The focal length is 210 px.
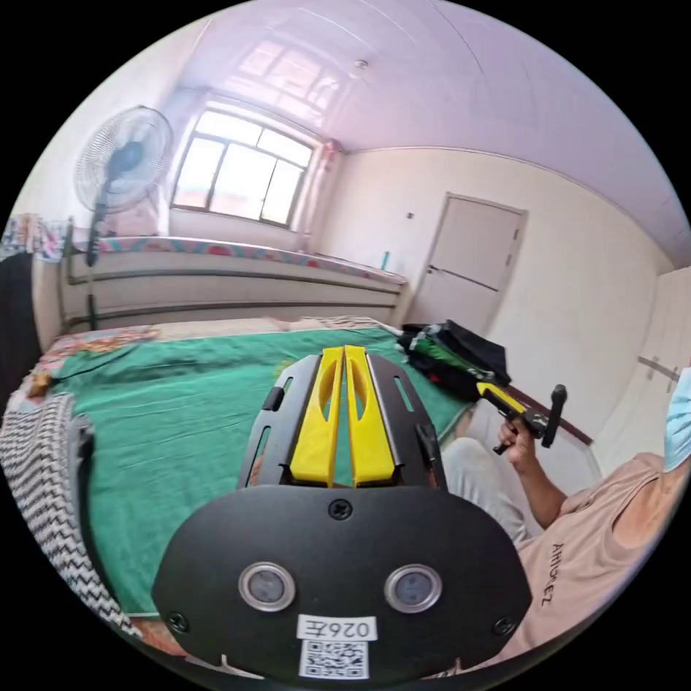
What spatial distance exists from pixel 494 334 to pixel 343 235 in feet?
10.61

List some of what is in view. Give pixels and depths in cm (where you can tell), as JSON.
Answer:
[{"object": "green cloth", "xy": [185, 412], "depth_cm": 47.6}, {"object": "black pants", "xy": [470, 346], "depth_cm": 105.6}, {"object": "zigzag-patterned cloth", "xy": [38, 463]}, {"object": "standing fan", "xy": [123, 160]}]

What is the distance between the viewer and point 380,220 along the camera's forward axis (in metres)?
3.30

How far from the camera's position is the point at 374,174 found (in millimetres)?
3175

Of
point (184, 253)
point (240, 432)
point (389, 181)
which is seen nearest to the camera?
point (240, 432)

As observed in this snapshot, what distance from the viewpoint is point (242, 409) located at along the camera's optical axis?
57.0 centimetres

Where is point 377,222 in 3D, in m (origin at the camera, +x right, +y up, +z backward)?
(0.574, 2.238, -3.348)

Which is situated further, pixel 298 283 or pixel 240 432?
pixel 298 283

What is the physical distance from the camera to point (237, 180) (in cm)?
260.7

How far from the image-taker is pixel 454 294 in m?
2.85

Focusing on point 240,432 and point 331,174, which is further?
point 331,174

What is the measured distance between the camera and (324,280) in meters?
2.19

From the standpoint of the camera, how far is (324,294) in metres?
2.30

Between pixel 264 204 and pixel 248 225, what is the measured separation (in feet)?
1.86

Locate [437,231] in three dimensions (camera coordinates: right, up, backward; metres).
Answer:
(1.455, 1.815, -2.787)

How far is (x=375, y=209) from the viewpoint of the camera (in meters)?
3.31

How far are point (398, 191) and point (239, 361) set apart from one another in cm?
383.6

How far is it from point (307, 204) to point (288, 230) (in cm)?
68.6
